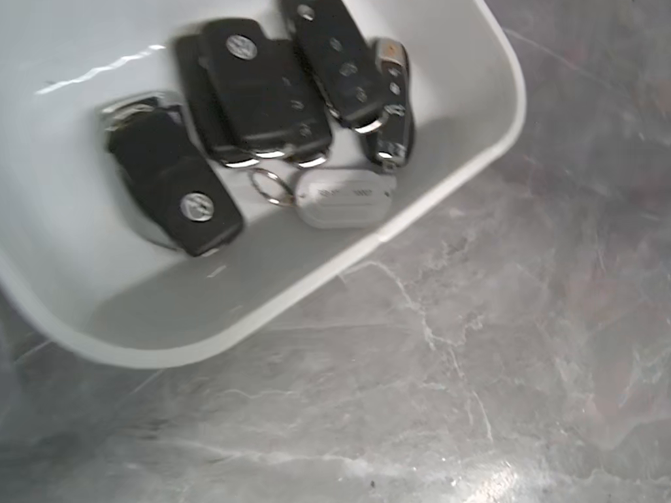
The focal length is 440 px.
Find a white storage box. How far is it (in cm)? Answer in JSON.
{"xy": [31, 27], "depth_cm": 18.3}
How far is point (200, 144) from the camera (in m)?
0.225
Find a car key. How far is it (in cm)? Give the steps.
Location: (327, 34)
Endpoints: (309, 70), (364, 39)
Size in the image = sqrt((364 - 309)^2 + (70 - 39)^2) = 63 px
True size ≈ 3.6 cm
Distance = focal length * true size / size in the image = 440 * 3.6 / 63 = 25.1 cm
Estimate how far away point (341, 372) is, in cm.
23.4
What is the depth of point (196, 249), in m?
0.199
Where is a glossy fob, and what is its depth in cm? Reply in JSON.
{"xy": [270, 102], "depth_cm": 21.7}
